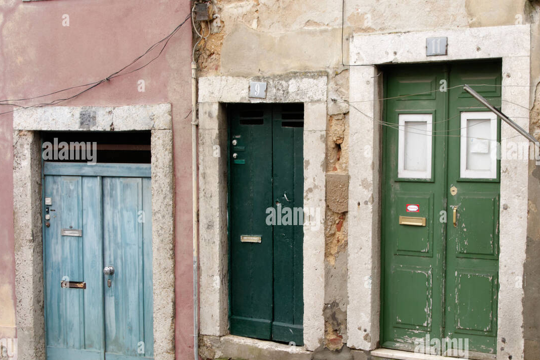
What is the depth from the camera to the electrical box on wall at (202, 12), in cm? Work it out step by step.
Opposite edges: (203, 1), (203, 21)
True size across the line of sight ≈ 18.3 cm
Size in the image = 21 - 1 = 20 px
Focal length ≈ 770 px
Depth = focal length * true size / size in the image = 770 * 18.3 / 20 = 704.5 cm
